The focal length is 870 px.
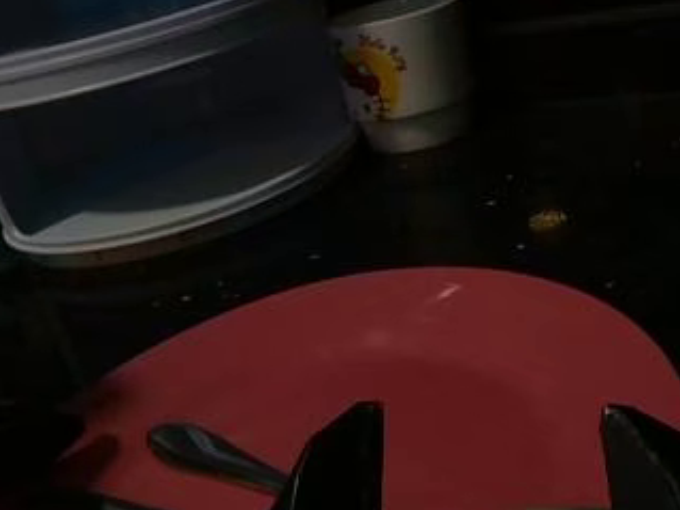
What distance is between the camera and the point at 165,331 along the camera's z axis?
0.414 m

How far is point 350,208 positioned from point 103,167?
18.0 centimetres

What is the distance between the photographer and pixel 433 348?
0.312 metres

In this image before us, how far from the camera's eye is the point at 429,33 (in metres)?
0.525

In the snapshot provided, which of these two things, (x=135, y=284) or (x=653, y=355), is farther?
(x=135, y=284)

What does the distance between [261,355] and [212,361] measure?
0.76 inches

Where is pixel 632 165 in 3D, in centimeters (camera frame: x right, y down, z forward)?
(15.6, -4.8, 44.7)

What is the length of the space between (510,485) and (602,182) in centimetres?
24.3

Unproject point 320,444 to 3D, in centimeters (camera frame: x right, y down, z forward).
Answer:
(-0.2, 2.1, 9.5)

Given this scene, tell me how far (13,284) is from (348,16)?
0.270 m

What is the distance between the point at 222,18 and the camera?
470 millimetres

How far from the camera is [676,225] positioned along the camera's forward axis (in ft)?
1.223

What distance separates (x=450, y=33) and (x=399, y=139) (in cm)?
7.3

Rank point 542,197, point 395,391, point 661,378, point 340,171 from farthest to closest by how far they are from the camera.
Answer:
point 340,171
point 542,197
point 395,391
point 661,378

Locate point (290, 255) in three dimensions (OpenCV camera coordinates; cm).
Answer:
(-2.5, 0.0, 45.8)

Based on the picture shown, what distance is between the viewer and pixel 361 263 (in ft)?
1.392

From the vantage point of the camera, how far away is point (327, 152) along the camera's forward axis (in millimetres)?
537

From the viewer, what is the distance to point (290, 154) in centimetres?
54.0

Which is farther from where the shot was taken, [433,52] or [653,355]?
[433,52]

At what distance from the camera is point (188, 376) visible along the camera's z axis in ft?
1.102

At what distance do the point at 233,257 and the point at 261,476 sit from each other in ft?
0.707

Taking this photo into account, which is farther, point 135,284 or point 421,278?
point 135,284

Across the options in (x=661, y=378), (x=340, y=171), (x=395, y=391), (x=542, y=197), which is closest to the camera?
(x=661, y=378)
